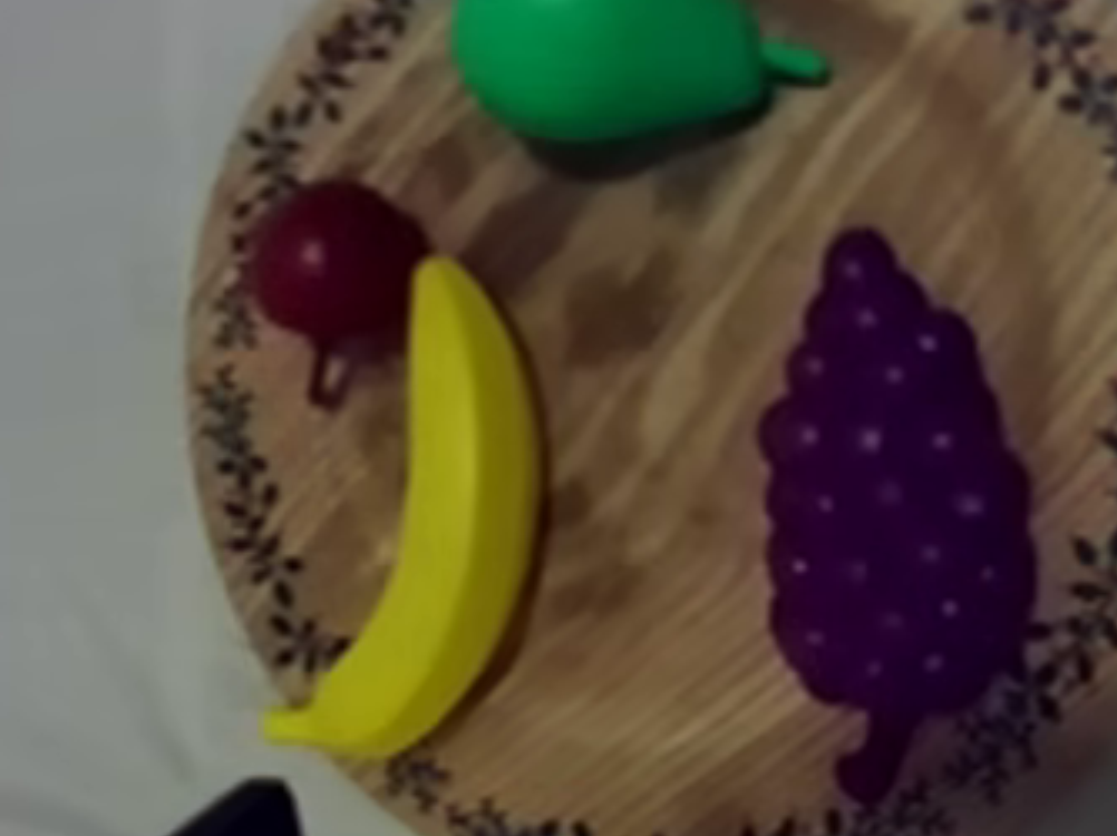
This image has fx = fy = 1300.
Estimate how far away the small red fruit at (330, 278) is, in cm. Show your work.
Actual span ≈ 4.6 cm
Edges: (297, 331), (382, 199)
Apparent span = √((382 - 297)² + (331 - 199)²) = 157 px
Depth = focal length × actual span / apparent span = 1300 × 4.6 / 157 = 38.1 cm
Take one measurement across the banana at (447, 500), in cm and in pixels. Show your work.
Actual span ≈ 13.9 cm
Edges: (360, 764), (507, 323)
Apparent span = √((507 - 360)² + (764 - 323)²) = 465 px
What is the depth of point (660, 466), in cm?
37.1
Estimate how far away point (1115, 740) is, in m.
0.335
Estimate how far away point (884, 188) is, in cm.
34.2
